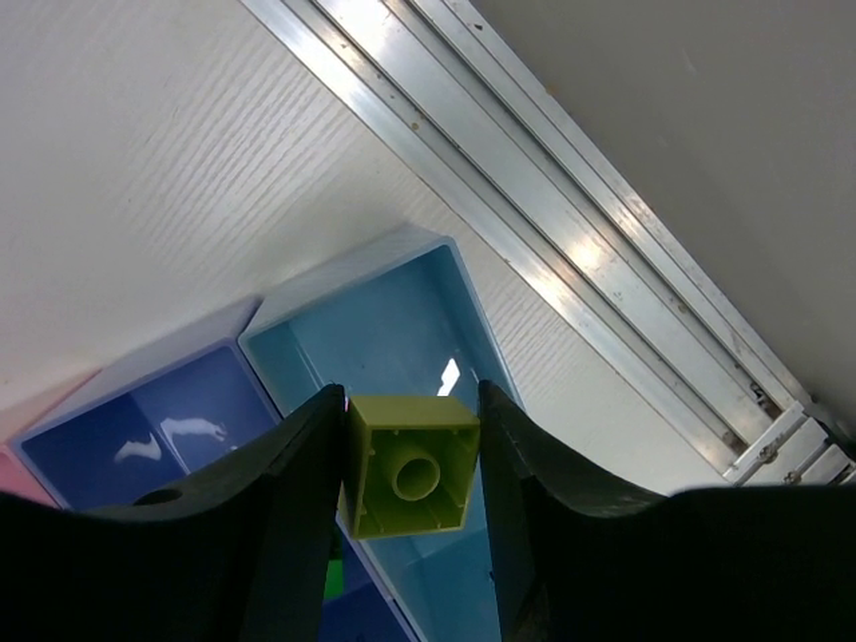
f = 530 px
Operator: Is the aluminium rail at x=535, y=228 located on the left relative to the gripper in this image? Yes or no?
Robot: No.
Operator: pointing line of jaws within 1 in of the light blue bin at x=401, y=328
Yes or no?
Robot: No.
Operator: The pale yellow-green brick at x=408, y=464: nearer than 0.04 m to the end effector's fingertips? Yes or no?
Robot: Yes.
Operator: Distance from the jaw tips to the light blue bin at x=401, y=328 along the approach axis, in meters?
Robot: ~0.072 m.
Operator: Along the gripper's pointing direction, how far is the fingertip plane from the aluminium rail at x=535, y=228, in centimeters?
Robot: ~12.2 cm.
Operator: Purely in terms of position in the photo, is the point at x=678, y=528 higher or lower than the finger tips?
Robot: Lower.
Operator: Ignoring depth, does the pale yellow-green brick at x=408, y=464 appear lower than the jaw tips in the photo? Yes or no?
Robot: Yes.
